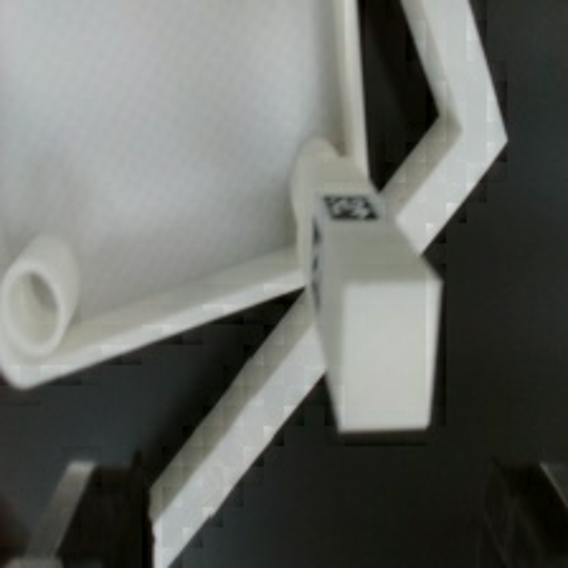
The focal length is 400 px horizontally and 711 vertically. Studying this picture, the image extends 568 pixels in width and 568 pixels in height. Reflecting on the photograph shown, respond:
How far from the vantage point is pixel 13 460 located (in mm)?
269

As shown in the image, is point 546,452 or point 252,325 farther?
point 546,452

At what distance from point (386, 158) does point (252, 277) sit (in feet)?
0.31

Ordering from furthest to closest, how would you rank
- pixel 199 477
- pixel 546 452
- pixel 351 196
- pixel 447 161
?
pixel 546 452, pixel 199 477, pixel 447 161, pixel 351 196

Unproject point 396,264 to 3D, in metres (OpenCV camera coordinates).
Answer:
(0.036, -0.003, 0.134)

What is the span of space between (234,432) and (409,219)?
128mm

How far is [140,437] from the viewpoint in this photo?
0.902ft

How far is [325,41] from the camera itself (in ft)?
0.76

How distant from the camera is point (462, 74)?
21.7 centimetres

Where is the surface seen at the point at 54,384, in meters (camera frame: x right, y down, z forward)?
(-0.151, 0.038, 0.260)

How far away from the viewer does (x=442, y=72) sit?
0.715 feet

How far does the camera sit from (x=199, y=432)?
0.27 meters

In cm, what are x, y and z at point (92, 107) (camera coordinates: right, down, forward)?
(-10.9, -5.4, 22.4)

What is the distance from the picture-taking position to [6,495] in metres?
0.27

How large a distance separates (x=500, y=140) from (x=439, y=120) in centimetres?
3.5

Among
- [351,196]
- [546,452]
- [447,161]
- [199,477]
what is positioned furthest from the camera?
[546,452]

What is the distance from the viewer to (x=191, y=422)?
10.89 inches

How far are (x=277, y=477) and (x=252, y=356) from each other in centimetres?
6.1

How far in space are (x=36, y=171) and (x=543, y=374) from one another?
0.35 m

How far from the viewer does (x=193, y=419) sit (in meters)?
0.28

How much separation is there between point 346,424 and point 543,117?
0.21 metres

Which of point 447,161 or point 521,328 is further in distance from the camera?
point 521,328

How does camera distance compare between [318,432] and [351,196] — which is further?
[318,432]
